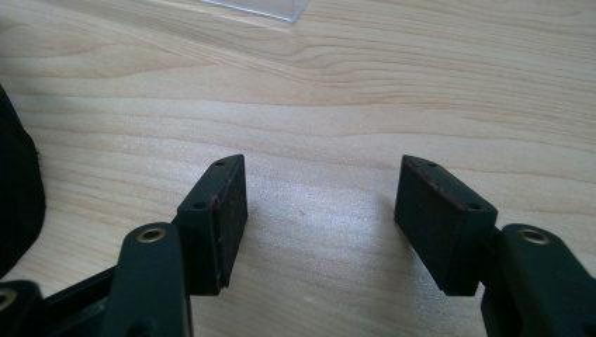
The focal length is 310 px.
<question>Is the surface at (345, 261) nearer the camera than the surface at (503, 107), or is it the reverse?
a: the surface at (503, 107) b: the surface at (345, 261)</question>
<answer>b: the surface at (345, 261)</answer>
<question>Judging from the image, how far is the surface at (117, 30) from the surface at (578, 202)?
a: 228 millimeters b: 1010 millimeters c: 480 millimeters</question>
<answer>a: 228 millimeters</answer>
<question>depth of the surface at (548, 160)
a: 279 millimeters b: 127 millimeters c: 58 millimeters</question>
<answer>b: 127 millimeters</answer>
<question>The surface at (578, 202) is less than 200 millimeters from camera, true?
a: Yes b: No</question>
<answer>a: Yes</answer>
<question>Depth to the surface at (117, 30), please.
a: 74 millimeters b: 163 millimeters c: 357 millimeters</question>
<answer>b: 163 millimeters</answer>
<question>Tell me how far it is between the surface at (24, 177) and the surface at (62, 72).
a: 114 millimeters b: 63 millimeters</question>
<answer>b: 63 millimeters</answer>
